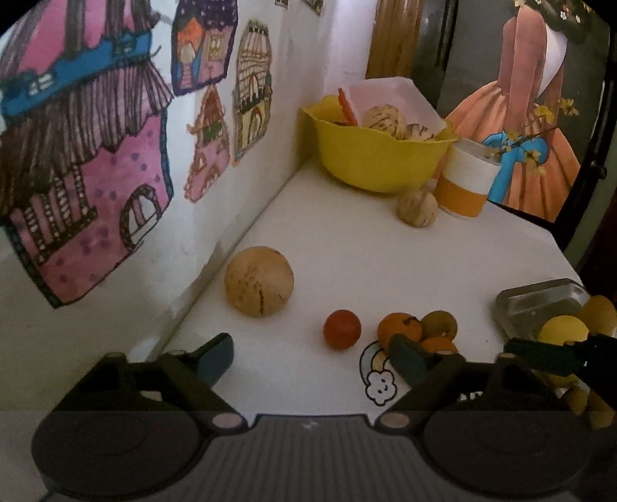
Estimate the small red fruit @ (342, 329)'s real width, not how big it looks in the image. Answer in inches. Round it.
1 inch wide.
Which has the larger depth value, the small red fruit @ (342, 329) or the small striped melon @ (417, 209)?
The small striped melon, by depth.
Estimate the distance between the camera and the white foam tray @ (386, 97). Answer in inches. Round it.
It's 13 inches away.
depth of the white-and-orange cup
Answer in inches. Round it.
Around 13 inches.
Estimate the camera's range to the metal tray @ (540, 301). Answer in inches. Round it.
The camera is 9 inches from the metal tray @ (540, 301).
Could you estimate how far the greenish-brown fruit @ (440, 323) is from the camera in inches? Round it.
That's 7 inches.
